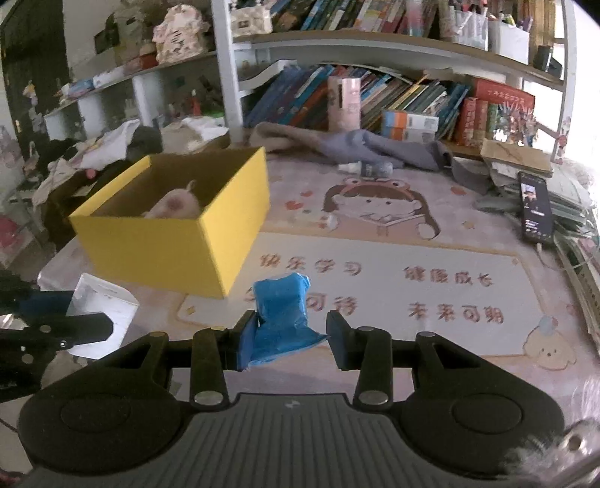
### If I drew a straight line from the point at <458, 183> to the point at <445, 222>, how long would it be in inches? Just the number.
7.5

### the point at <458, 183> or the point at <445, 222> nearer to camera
point at <445, 222>

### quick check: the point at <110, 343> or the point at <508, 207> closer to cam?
point at <110, 343>

